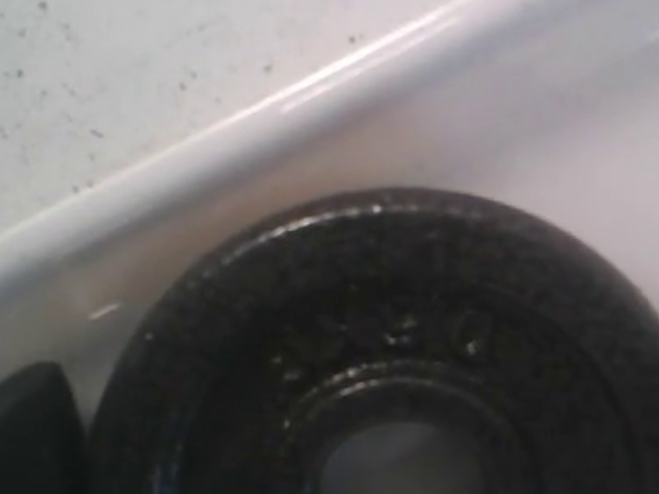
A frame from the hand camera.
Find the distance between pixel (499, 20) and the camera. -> Approximately 4.7 inches.
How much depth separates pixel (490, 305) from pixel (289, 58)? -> Approximately 0.8 inches.
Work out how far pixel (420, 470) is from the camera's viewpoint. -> Approximately 4.6 inches.
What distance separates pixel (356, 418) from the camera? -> Approximately 4.0 inches.
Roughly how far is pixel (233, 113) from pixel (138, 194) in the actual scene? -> Approximately 0.7 inches.
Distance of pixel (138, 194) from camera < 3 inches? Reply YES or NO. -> NO.
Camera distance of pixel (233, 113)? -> Approximately 4.7 inches.
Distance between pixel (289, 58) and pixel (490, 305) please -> Approximately 1.9 inches.
